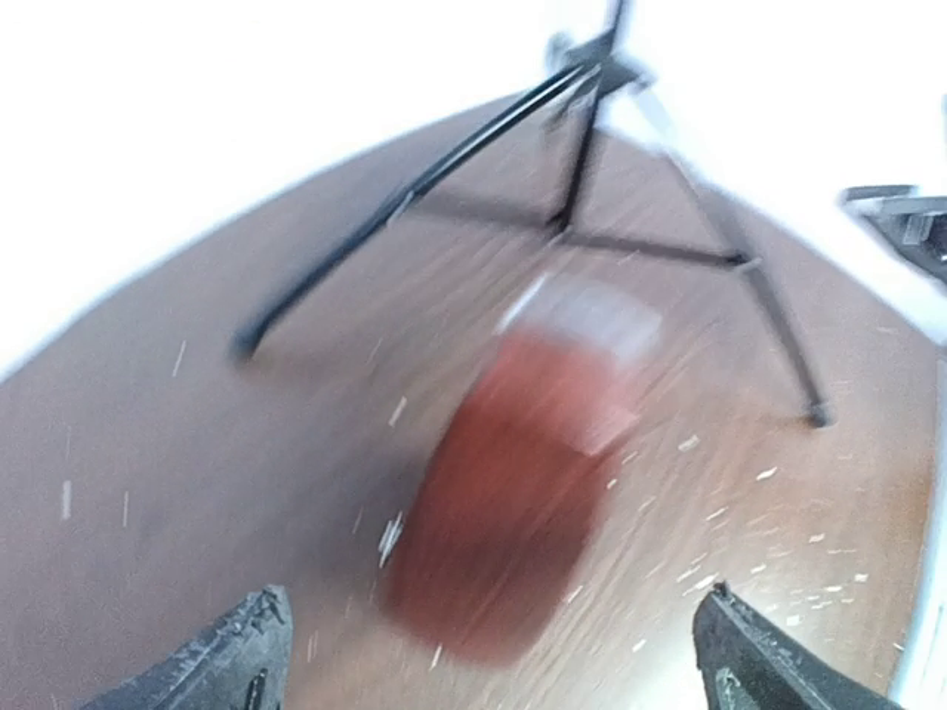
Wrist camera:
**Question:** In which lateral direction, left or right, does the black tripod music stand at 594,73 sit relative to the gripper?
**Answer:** Should be right.

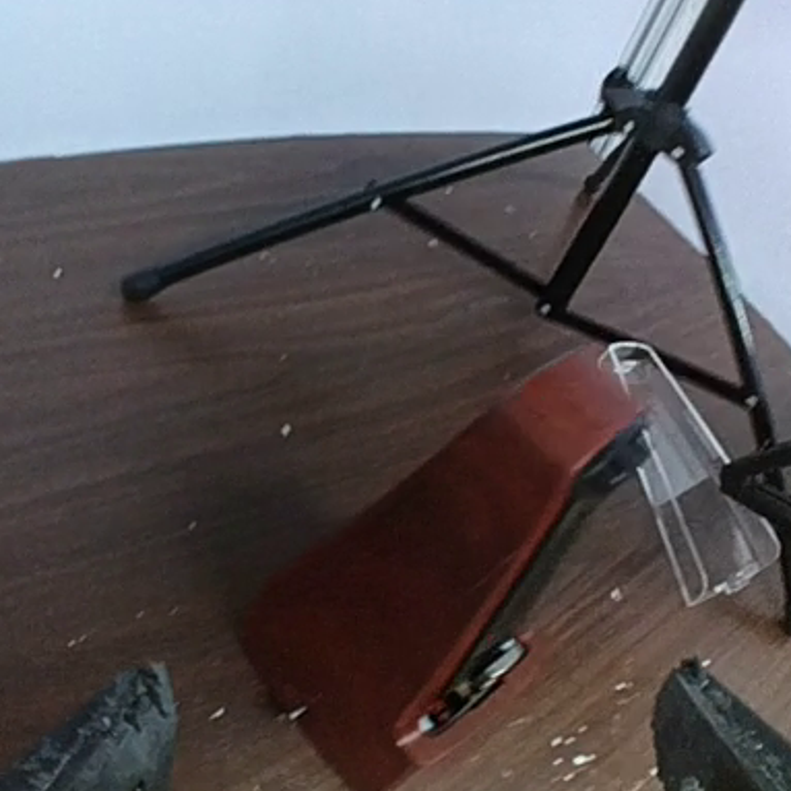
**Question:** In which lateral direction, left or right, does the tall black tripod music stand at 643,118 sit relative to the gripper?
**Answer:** Should be right.

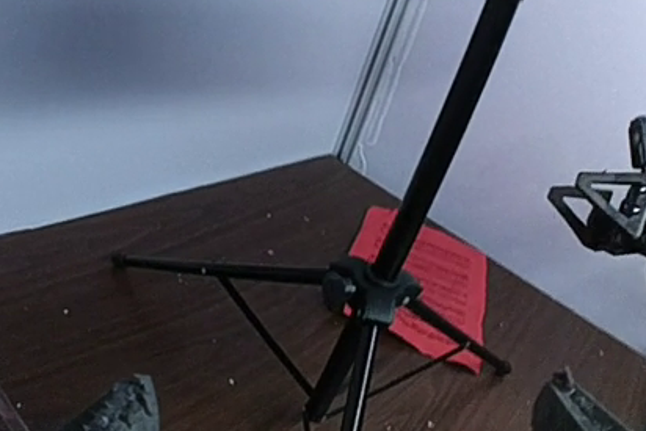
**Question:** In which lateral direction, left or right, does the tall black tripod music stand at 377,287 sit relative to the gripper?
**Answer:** Should be right.

